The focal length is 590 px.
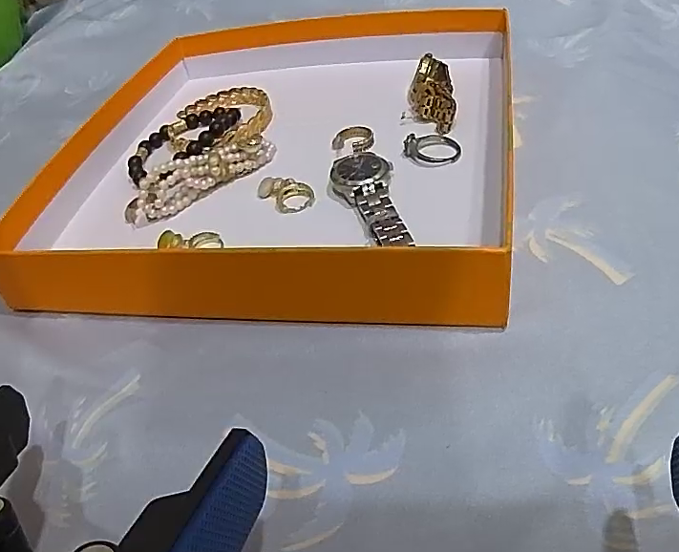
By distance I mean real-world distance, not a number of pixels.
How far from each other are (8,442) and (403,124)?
0.22 meters

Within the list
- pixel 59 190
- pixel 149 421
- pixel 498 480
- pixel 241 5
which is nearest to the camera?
pixel 498 480

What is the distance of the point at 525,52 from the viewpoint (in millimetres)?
314

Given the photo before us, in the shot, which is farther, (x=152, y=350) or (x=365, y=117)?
(x=365, y=117)

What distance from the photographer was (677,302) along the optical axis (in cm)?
16.7

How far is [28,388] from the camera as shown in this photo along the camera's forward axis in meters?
0.20

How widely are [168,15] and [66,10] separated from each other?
0.684 feet

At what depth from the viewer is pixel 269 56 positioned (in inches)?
13.58

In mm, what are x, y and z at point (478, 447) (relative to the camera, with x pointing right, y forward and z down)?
(36, 148, 45)

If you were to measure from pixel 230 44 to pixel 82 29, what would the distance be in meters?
0.21

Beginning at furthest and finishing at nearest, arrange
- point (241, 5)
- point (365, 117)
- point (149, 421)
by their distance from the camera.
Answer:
point (241, 5) → point (365, 117) → point (149, 421)

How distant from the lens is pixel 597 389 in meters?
0.15

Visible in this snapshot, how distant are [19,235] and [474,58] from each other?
25.5 cm

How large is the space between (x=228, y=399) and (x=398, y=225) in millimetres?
85

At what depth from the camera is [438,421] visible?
0.16 m

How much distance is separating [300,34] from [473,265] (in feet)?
0.76

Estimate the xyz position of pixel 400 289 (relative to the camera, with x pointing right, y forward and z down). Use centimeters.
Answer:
(1.8, 17.3, 0.4)

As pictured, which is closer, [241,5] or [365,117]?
[365,117]

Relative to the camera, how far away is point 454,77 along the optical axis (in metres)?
0.30

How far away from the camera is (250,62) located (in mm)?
350

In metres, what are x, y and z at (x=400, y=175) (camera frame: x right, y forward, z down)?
(0.025, 0.245, -0.042)

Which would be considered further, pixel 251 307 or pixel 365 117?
pixel 365 117

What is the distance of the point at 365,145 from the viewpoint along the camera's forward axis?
26.3cm
